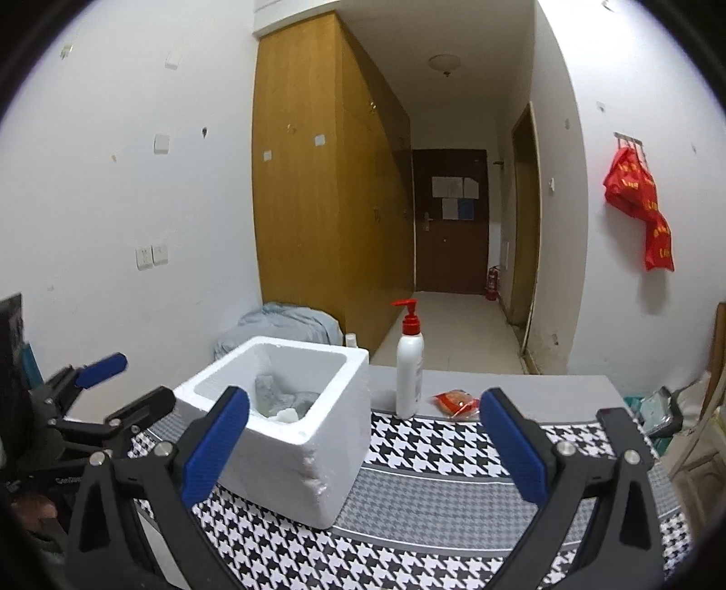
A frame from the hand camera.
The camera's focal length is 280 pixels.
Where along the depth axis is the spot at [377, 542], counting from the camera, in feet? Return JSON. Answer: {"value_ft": 0.7}
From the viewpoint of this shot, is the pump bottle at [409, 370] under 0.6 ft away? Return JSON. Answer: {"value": false}
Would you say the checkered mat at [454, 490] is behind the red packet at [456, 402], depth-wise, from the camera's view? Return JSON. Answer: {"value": false}
